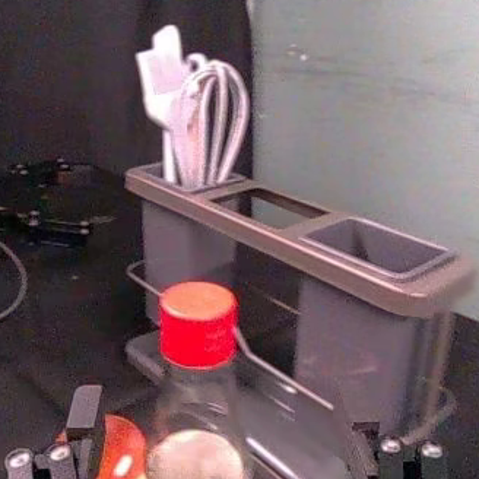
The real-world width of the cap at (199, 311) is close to 2.9 cm.
